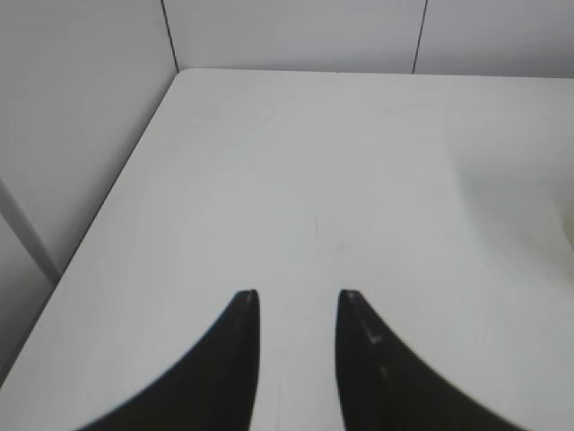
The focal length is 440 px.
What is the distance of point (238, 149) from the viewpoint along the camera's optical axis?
568 mm

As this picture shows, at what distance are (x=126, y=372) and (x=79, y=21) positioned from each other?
1.263ft

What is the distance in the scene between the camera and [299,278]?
1.394ft

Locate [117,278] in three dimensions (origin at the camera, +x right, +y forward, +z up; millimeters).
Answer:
(-164, 431, -76)

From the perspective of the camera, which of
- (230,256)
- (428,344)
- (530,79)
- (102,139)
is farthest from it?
(530,79)

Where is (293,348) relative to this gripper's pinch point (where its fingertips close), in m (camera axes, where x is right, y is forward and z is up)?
(0.003, 0.255, -0.090)

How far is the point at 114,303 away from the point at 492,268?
0.359 meters

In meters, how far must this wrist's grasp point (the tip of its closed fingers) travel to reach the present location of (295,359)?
0.266

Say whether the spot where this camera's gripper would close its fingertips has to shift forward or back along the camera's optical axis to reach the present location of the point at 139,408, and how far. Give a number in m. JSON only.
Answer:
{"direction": "back", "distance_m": 0.053}

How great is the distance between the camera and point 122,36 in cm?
59.8

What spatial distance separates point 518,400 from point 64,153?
48.8cm

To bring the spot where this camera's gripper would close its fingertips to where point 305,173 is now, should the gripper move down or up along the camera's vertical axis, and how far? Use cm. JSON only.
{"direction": "up", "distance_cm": 6.8}

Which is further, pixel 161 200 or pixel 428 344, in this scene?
pixel 161 200

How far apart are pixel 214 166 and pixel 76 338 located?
245 mm

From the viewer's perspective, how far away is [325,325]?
38.9cm

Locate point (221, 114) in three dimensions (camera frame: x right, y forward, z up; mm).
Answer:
(-94, 626, 122)

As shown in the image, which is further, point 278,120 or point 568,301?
point 278,120

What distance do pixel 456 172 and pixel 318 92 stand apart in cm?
23.9

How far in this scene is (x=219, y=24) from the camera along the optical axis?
0.731 m

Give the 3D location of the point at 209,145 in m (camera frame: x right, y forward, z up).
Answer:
(-0.102, 0.577, 0.073)

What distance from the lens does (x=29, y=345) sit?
0.385 meters

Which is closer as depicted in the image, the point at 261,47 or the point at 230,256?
the point at 230,256

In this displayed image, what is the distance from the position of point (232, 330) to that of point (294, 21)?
70.5cm

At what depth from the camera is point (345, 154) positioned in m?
0.554

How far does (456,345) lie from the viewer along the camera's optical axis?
374 millimetres

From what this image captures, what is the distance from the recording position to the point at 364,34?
0.731 m

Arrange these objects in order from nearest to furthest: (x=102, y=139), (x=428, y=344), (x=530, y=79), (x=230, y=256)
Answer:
(x=428, y=344) → (x=230, y=256) → (x=102, y=139) → (x=530, y=79)
